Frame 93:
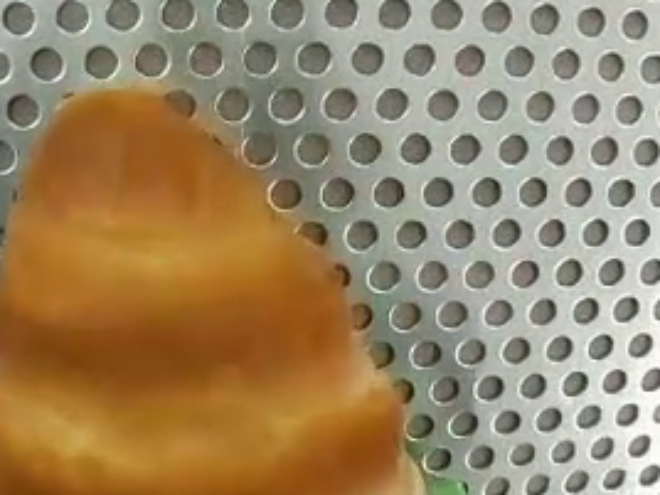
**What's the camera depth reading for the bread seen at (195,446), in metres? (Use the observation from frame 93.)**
0.106 metres.

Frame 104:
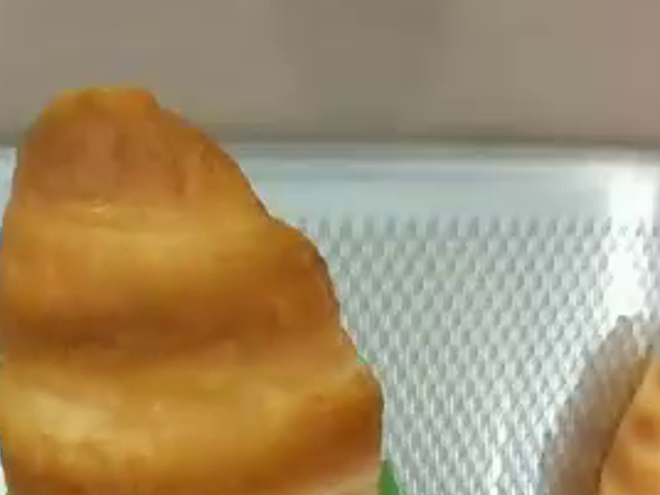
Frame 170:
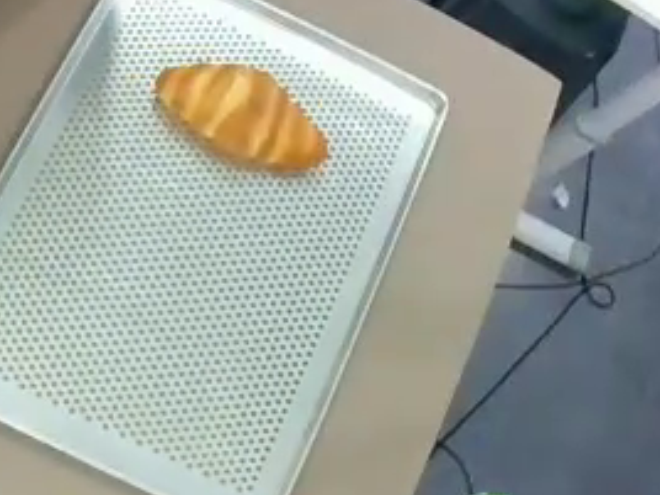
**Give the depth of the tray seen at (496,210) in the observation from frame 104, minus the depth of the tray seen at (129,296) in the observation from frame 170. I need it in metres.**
-0.339 metres.

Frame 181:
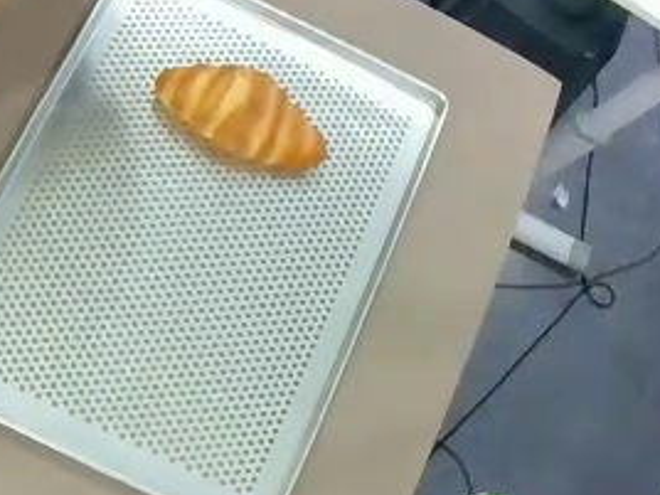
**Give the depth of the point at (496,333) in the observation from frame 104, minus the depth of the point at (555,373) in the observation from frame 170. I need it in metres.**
-1.401 metres.

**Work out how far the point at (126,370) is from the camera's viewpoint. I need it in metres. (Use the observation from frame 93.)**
0.105 metres.

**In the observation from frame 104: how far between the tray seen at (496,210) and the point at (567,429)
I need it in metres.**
0.102 metres.

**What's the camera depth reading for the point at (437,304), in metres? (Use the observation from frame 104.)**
0.335 metres.

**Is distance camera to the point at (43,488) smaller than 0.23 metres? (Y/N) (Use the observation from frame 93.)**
Y.

